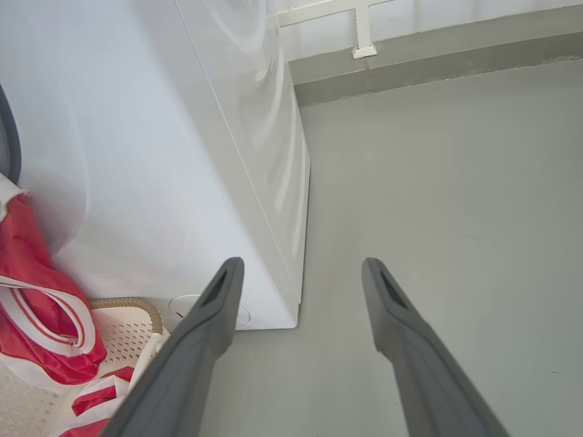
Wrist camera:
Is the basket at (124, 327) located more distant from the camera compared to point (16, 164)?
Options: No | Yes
Yes

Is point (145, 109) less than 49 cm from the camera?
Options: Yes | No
Yes

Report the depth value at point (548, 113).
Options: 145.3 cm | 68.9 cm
68.9 cm

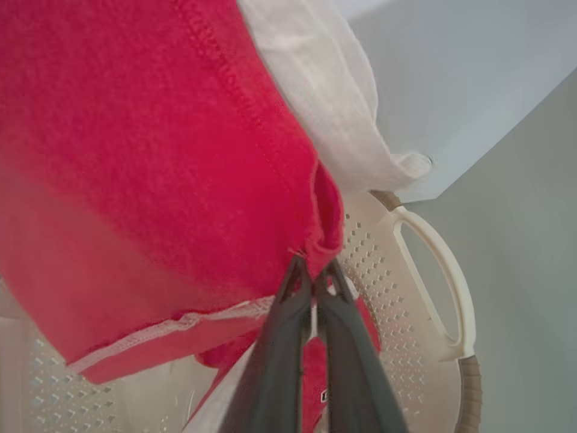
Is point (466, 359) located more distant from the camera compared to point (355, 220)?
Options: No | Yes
No

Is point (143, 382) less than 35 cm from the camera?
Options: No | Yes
Yes

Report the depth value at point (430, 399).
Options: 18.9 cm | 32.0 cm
18.9 cm

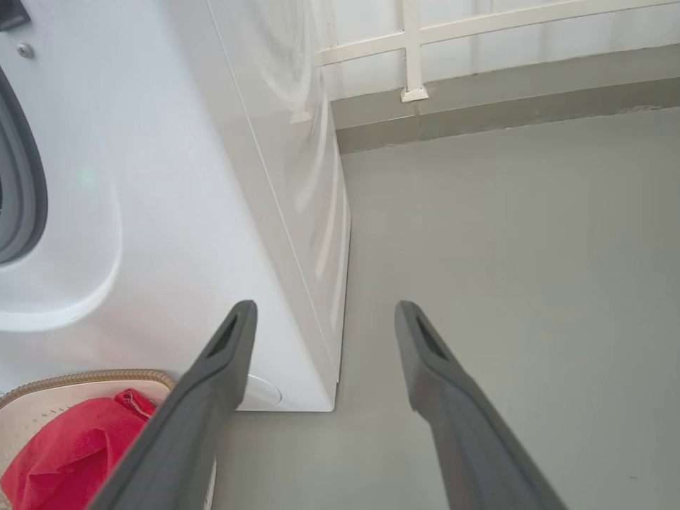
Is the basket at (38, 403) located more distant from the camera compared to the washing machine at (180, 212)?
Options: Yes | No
Yes

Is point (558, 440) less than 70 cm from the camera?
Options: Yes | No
Yes

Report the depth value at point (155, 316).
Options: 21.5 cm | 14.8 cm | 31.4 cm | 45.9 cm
31.4 cm

